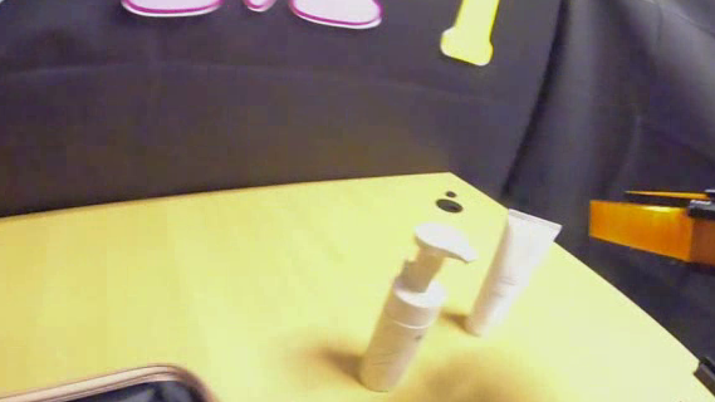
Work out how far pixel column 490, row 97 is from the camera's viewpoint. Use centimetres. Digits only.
80.4
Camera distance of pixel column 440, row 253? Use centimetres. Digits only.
28.1
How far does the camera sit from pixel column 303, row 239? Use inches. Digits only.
21.5
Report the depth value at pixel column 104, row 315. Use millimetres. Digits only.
341
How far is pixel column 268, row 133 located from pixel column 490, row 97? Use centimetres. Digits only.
49.5
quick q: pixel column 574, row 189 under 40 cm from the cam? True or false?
false
